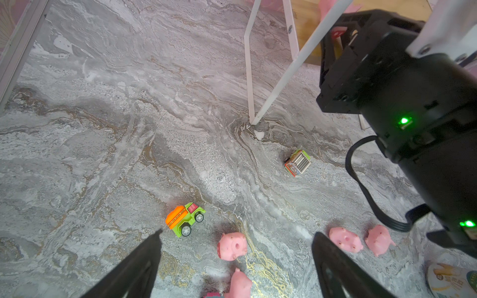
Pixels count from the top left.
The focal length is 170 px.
In the image, the sideways direction toward the white shelf leg seen at (312, 40) for the gripper is right.
Compared with the white shelf leg seen at (312, 40), the pig seen at (232, 243) is, in distance from the camera, farther.
To place the pig seen at (232, 243) at the white shelf leg seen at (312, 40), the robot would have to move it horizontally to the right in the image.
Along the image's vertical axis, the white shelf leg seen at (312, 40) is displaced from the pig seen at (232, 243) in this direction: up.
